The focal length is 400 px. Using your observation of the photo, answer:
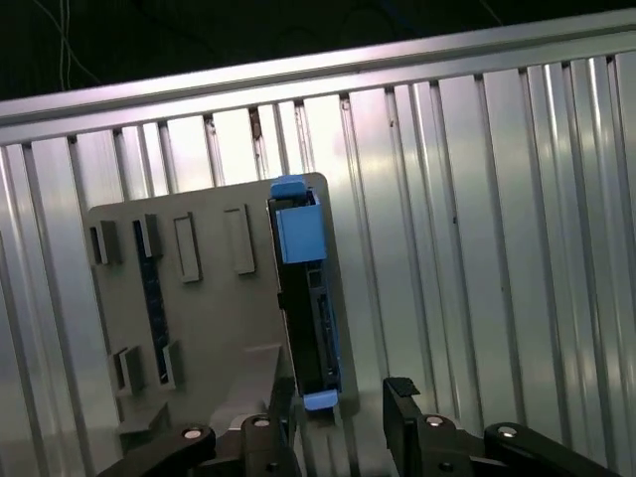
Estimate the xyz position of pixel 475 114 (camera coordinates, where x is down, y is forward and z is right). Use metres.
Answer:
(-0.114, 0.347, 0.142)

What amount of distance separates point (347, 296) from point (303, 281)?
16.5 centimetres

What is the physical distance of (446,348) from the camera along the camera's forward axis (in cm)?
35.8

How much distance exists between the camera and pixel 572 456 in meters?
0.10

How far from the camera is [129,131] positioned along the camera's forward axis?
13.41 inches

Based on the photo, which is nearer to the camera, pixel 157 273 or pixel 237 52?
pixel 157 273

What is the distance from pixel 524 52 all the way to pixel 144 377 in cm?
43.8

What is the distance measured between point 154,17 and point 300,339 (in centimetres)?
127.3

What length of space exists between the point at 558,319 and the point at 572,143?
160 millimetres

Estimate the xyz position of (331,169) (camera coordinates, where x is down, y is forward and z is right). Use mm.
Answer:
(-64, 346, 14)

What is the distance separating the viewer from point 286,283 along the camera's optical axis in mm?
192

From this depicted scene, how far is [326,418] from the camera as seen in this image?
321 mm

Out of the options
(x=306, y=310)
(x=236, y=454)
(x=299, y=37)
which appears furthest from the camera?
(x=299, y=37)

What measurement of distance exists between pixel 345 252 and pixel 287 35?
1017mm

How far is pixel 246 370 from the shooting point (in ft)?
1.03

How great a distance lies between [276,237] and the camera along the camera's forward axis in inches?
7.48

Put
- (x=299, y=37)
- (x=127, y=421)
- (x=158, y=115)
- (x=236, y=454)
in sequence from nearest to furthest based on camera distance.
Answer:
(x=236, y=454) < (x=127, y=421) < (x=158, y=115) < (x=299, y=37)

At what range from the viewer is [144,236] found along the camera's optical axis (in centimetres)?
31.3

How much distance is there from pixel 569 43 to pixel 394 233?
0.748ft

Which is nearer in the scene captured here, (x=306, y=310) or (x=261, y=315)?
(x=306, y=310)

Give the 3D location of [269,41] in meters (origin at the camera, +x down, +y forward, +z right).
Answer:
(-0.593, 1.151, -0.135)

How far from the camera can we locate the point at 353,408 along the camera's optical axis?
354 mm
